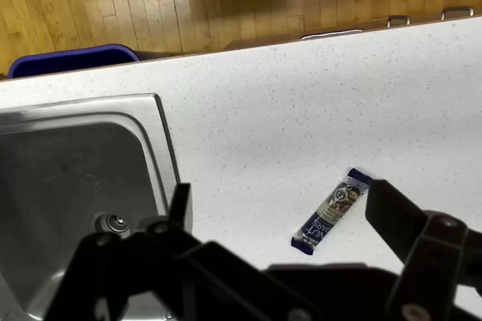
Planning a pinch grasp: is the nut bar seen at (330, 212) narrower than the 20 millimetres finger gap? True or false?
false
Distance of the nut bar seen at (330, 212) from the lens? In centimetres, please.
48.9 centimetres
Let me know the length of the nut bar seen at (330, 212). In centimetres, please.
15.8 centimetres
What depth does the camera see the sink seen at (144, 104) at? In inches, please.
18.5 inches
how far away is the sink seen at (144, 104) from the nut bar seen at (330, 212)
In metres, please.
0.320 metres
